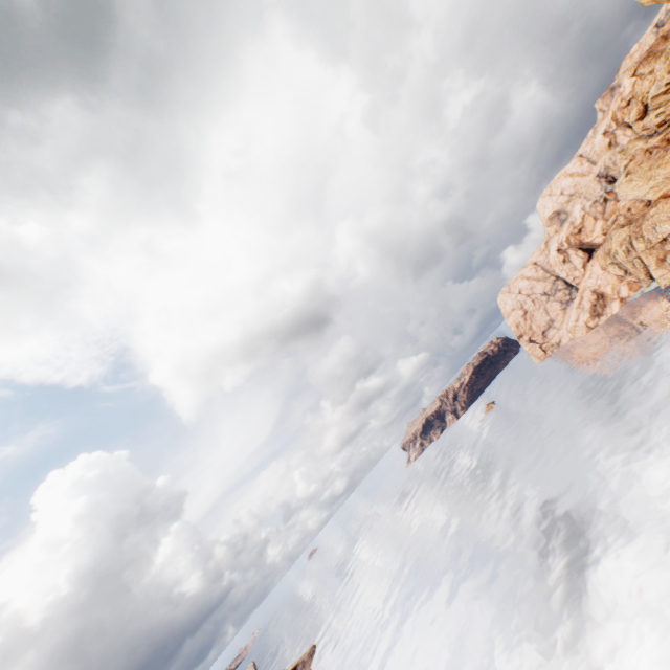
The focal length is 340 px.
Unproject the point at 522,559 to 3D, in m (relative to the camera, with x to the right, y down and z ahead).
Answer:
(28.49, 34.04, 50.78)

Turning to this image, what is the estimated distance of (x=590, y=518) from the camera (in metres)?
45.0

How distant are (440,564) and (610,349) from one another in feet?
209

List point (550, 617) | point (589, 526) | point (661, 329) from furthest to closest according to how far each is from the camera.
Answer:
1. point (661, 329)
2. point (589, 526)
3. point (550, 617)

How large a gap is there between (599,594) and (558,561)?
882 centimetres

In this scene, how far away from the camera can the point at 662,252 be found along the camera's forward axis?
79.9m

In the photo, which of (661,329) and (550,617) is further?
(661,329)

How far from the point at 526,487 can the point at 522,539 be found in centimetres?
1399

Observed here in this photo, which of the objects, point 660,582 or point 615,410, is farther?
point 615,410

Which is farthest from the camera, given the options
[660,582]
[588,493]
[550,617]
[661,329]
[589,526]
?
[661,329]

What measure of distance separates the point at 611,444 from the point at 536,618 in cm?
2858

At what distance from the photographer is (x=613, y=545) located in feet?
127

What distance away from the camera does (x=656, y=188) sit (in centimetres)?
7925

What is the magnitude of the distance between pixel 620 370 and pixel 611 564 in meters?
45.5

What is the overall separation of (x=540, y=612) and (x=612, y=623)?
1029cm

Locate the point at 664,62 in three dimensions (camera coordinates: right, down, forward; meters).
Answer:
(58.45, -48.41, 59.47)

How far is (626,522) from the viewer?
130 feet

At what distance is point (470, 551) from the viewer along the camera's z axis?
66.2 meters

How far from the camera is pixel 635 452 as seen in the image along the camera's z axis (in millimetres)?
46906

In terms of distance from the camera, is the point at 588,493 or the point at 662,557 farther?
the point at 588,493

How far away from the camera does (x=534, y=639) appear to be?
38.7 meters

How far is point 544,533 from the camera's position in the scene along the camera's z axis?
50906 mm

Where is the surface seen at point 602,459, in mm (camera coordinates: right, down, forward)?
(41743, 19360, 52281)
